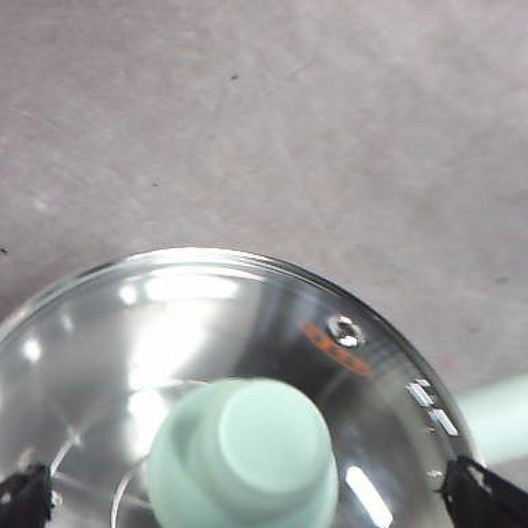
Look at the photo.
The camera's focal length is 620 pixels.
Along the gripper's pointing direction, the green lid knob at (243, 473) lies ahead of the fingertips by 1.0cm.
